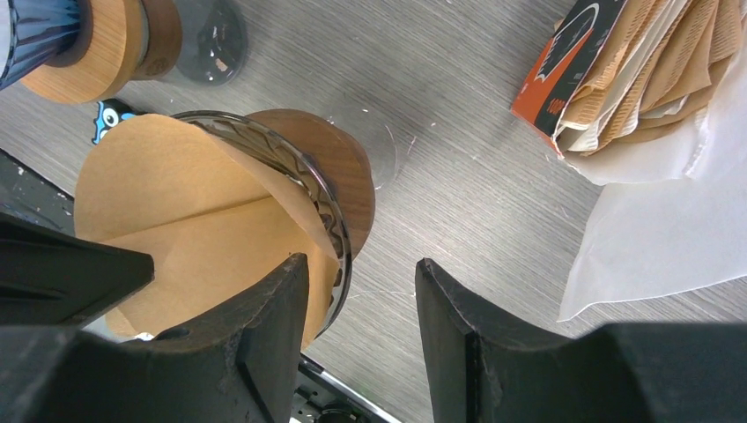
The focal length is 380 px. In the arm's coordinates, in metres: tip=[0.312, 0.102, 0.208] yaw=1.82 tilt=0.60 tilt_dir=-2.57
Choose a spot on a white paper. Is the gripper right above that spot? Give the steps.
White paper: at (665, 238)
Spot straight below the gripper: (361, 262)
Gap right in the image ~ 0.109 m
Gap up in the image ~ 0.014 m
Image right, in the arm's axes = (cos(yaw), sin(yaw)) = (cos(1.82), sin(1.82)) = (-0.247, 0.969)
Image up, in the arm's axes = (-sin(yaw), cos(yaw)) = (-0.969, -0.247)
Move = gap right * image right + gap up * image up = 0.109 * (-0.247, 0.969) + 0.014 * (-0.969, -0.247) = (-0.040, 0.102) m
New position = tip + move = (0.312, 0.102) + (-0.040, 0.102) = (0.272, 0.204) m
Distance to move = sqrt((-0.040)**2 + 0.102**2) = 0.110 m
Lined up (within 0.02 m)? 0.110 >= 0.02, so no
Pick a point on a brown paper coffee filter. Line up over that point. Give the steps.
Brown paper coffee filter: at (177, 203)
Spot straight below the gripper: (361, 262)
Gap right in the image ~ -0.075 m
Gap up in the image ~ 0.020 m
Image right, in the arm's axes = (cos(yaw), sin(yaw)) = (cos(1.82), sin(1.82)) = (-0.247, 0.969)
Image up, in the arm's axes = (-sin(yaw), cos(yaw)) = (-0.969, -0.247)
Move = gap right * image right + gap up * image up = -0.075 * (-0.247, 0.969) + 0.020 * (-0.969, -0.247) = (-0.001, -0.078) m
New position = tip + move = (0.312, 0.102) + (-0.001, -0.078) = (0.311, 0.024) m
Distance to move = sqrt((-0.001)**2 + (-0.078)**2) = 0.078 m
Already lined up (within 0.02 m)? 0.078 >= 0.02, so no
